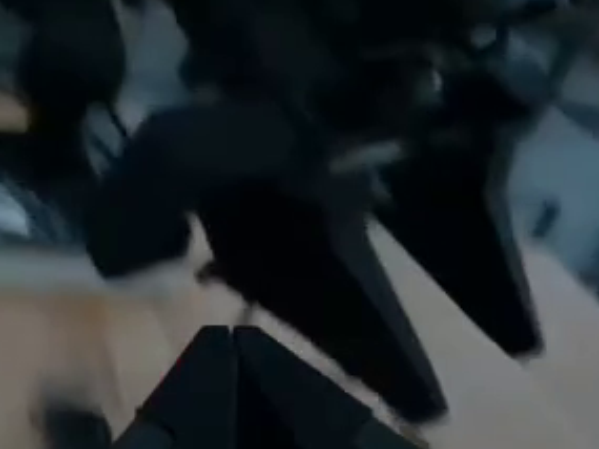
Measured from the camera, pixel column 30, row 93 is 56 centimeters away.
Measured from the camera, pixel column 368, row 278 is 20 centimeters away.
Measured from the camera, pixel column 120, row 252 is 19 centimeters away.
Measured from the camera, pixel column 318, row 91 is 22 centimeters away.
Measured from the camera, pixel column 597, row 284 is 259 centimeters away.
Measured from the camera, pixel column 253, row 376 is 8 centimeters away.
